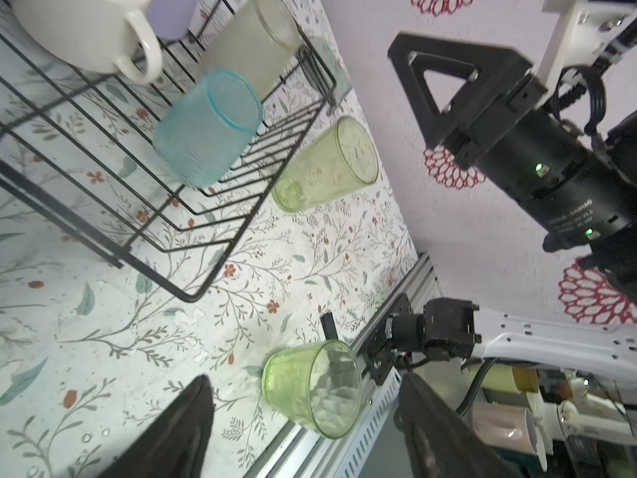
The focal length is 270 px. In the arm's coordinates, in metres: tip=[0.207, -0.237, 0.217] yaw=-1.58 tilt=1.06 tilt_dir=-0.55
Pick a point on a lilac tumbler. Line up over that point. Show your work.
Lilac tumbler: at (167, 18)
Where the gripper would land: (144, 369)
Gap right in the image: about -0.057 m, after correcting for the viewing angle (in raw pixels, the point is right of the landing spot)
Gap up in the image: about 0.320 m
Image right, in the arm's axes = (cos(yaw), sin(yaw)) = (cos(-1.58), sin(-1.58)) = (-0.009, -1.000)
Image up, in the arm's axes = (-sin(yaw), cos(yaw)) = (1.000, -0.009)
Move = gap right * image right + gap up * image up = -0.057 * (-0.009, -1.000) + 0.320 * (1.000, -0.009) = (0.321, 0.054) m
New position = tip + move = (0.207, -0.237) + (0.321, 0.054) = (0.528, -0.183) m
Distance to move = sqrt(0.321^2 + 0.054^2) = 0.326 m
Lined up before moving (within 0.02 m)? 0.326 >= 0.02, so no
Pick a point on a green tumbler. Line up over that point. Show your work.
Green tumbler: at (302, 385)
Where the gripper would land: (144, 369)
Gap right in the image: about 0.115 m
Gap up in the image: about -0.015 m
Image right, in the arm's axes = (cos(yaw), sin(yaw)) = (cos(-1.58), sin(-1.58)) = (-0.009, -1.000)
Image up, in the arm's axes = (-sin(yaw), cos(yaw)) = (1.000, -0.009)
Move = gap right * image right + gap up * image up = 0.115 * (-0.009, -1.000) + (-0.015) * (1.000, -0.009) = (-0.016, -0.115) m
New position = tip + move = (0.207, -0.237) + (-0.016, -0.115) = (0.191, -0.352) m
Distance to move = sqrt((-0.016)^2 + (-0.115)^2) = 0.116 m
Lined up before moving (within 0.02 m)? 0.116 >= 0.02, so no
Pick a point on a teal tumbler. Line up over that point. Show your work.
Teal tumbler: at (206, 130)
Where the gripper would land: (144, 369)
Gap right in the image: about -0.014 m, after correcting for the viewing angle (in raw pixels, the point is right of the landing spot)
Gap up in the image: about 0.175 m
Image right, in the arm's axes = (cos(yaw), sin(yaw)) = (cos(-1.58), sin(-1.58)) = (-0.009, -1.000)
Image up, in the arm's axes = (-sin(yaw), cos(yaw)) = (1.000, -0.009)
Move = gap right * image right + gap up * image up = -0.014 * (-0.009, -1.000) + 0.175 * (1.000, -0.009) = (0.175, 0.012) m
New position = tip + move = (0.207, -0.237) + (0.175, 0.012) = (0.382, -0.225) m
Distance to move = sqrt(0.175^2 + 0.012^2) = 0.175 m
Lined up before moving (within 0.02 m)? 0.175 >= 0.02, so no
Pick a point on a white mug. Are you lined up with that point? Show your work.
White mug: at (90, 32)
Where the gripper would land: (144, 369)
Gap right in the image: about -0.102 m
Gap up in the image: about 0.231 m
Image right, in the arm's axes = (cos(yaw), sin(yaw)) = (cos(-1.58), sin(-1.58)) = (-0.009, -1.000)
Image up, in the arm's axes = (-sin(yaw), cos(yaw)) = (1.000, -0.009)
Move = gap right * image right + gap up * image up = -0.102 * (-0.009, -1.000) + 0.231 * (1.000, -0.009) = (0.232, 0.100) m
New position = tip + move = (0.207, -0.237) + (0.232, 0.100) = (0.439, -0.137) m
Distance to move = sqrt(0.232^2 + 0.100^2) = 0.253 m
Lined up (within 0.02 m)? 0.253 >= 0.02, so no
